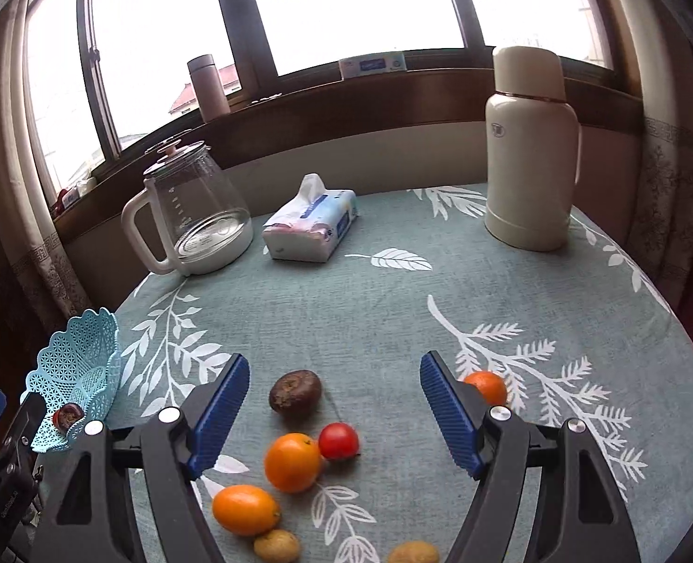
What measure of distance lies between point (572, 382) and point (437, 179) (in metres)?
0.483

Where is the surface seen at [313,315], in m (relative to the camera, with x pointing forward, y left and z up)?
(0.285, 0.033, -0.034)

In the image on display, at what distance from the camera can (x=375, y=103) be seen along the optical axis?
0.473m

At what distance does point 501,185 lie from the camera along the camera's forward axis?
0.977 ft

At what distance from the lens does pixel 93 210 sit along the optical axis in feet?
1.943

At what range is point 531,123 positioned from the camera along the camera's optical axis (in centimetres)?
22.2

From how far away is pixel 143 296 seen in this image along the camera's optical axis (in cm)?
38.5

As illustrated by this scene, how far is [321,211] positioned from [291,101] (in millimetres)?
286

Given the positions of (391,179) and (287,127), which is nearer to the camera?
(287,127)

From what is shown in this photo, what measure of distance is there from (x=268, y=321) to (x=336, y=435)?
15.6cm

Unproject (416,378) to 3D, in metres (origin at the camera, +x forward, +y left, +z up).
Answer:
(0.210, -0.055, -0.075)

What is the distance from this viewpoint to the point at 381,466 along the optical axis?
16.1cm

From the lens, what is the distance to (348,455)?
0.529ft

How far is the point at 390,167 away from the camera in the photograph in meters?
0.545

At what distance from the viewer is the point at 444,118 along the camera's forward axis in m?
0.479

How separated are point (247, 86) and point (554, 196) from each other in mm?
691

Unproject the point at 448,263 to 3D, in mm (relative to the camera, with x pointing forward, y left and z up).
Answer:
(306, -113, 20)

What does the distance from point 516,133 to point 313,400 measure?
1.066 ft

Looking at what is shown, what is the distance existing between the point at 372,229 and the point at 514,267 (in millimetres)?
206

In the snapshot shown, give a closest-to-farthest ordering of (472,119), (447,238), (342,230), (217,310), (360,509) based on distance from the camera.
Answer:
(360,509) → (217,310) → (447,238) → (342,230) → (472,119)

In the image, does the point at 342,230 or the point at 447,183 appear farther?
the point at 447,183

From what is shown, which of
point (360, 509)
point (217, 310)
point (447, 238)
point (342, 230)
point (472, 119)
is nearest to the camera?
point (360, 509)

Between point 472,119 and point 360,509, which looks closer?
point 360,509
